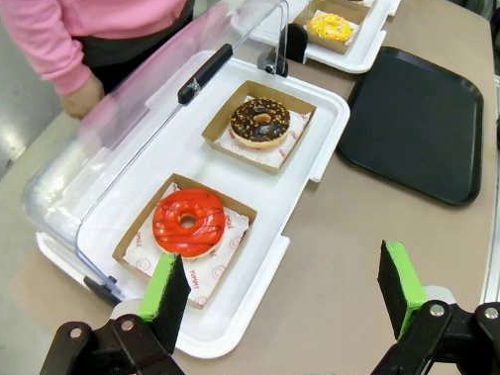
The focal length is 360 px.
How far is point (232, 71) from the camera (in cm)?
63.6
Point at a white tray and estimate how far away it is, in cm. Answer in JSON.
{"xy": [359, 56], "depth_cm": 70.2}
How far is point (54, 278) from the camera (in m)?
0.41
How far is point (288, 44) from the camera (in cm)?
64.6
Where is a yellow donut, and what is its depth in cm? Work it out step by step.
Location: (327, 25)
Edge pixels: (309, 22), (352, 31)
Apparent size = sqrt((352 - 309)**2 + (31 - 22)**2) = 44 px
Actual size ~ 9.2 cm
Distance from the camera = focal length * actual size / apparent size = 360 * 9.2 / 44 = 75.3 cm
